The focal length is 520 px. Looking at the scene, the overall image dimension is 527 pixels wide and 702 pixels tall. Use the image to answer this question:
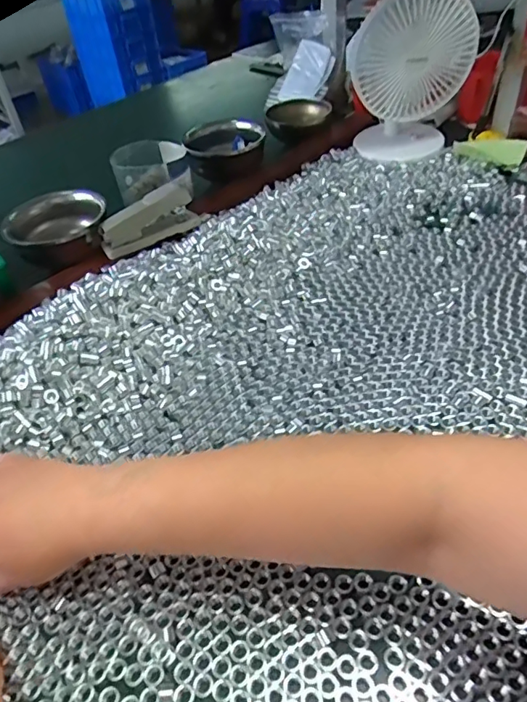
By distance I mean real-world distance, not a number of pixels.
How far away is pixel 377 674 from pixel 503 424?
21.0 cm

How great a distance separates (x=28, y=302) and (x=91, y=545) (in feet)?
1.314

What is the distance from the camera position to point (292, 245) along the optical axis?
0.607 meters

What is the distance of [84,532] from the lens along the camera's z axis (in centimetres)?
30.1

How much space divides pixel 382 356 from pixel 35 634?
34.3cm

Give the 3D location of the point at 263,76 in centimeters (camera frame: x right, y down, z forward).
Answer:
(-0.1, -62.8, 116.6)

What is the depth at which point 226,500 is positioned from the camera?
10.90 inches

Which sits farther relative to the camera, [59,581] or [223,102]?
[223,102]

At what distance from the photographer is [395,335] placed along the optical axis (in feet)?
1.626

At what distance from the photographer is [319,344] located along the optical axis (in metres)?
0.497

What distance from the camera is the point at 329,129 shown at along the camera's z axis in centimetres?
85.9

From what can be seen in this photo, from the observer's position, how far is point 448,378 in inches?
17.67

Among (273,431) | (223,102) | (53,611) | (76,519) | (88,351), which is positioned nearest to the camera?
(76,519)

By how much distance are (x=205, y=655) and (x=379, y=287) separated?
14.95 inches

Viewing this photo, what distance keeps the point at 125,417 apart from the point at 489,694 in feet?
1.073

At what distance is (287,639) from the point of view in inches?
12.41

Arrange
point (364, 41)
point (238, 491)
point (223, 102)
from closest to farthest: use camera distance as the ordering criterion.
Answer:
point (238, 491)
point (364, 41)
point (223, 102)

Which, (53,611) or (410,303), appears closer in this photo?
(53,611)

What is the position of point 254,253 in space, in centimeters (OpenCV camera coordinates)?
(-1.0, -11.2, 59.0)

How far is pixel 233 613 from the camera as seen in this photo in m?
0.330

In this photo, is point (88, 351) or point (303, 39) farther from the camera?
point (303, 39)

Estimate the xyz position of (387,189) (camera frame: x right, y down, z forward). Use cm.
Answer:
(16.7, -21.6, 68.6)

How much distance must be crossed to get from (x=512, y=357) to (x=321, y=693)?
311 millimetres
